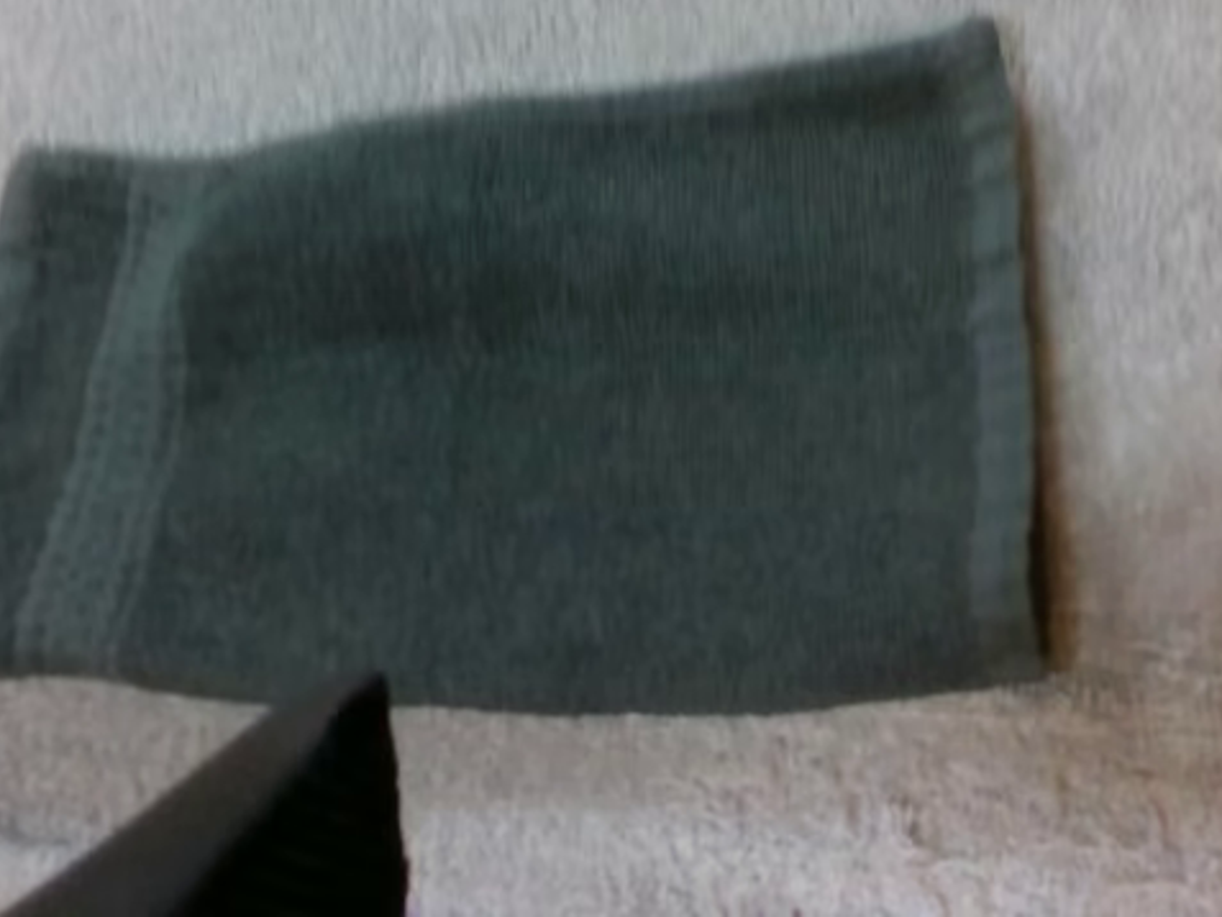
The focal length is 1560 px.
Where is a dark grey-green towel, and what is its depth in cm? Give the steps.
Location: (613, 403)
Edges: (454, 109), (490, 707)
Size in pixels = √((490 - 454)² + (707 - 109)²) = 599 px
Actual size ≈ 13.7 cm
Distance from the camera = focal length × actual size / size in pixels = 1560 × 13.7 / 599 = 35.7 cm
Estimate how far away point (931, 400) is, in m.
0.318
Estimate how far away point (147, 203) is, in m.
0.393
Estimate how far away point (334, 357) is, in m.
0.358
